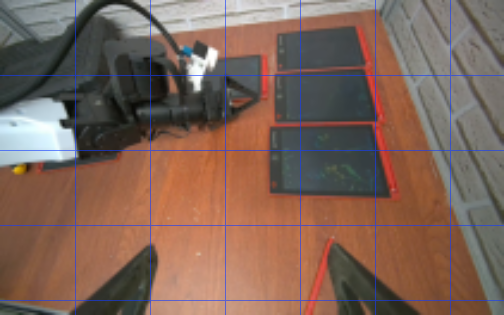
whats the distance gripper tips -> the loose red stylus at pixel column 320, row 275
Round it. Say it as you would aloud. twenty-five centimetres
